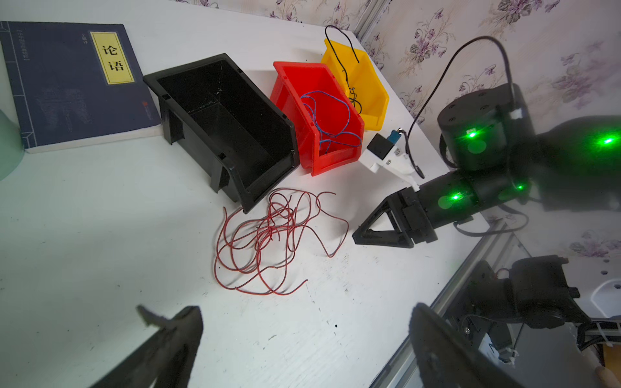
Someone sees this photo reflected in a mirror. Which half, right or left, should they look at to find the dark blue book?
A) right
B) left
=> A)
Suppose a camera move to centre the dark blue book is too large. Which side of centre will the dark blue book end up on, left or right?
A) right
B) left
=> A)
